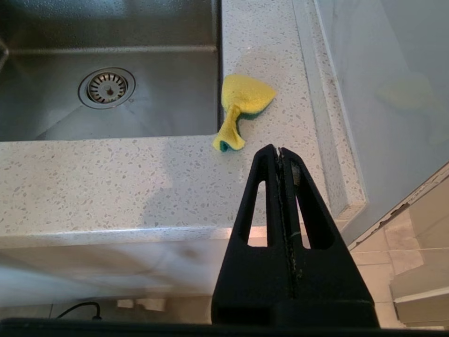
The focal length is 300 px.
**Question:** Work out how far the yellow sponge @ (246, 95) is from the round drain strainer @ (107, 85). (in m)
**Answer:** 0.446 m

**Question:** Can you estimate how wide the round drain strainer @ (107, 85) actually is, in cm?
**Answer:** 11.4 cm

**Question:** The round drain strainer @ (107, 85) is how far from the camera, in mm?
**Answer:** 620 mm

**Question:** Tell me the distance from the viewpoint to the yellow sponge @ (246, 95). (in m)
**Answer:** 0.296 m

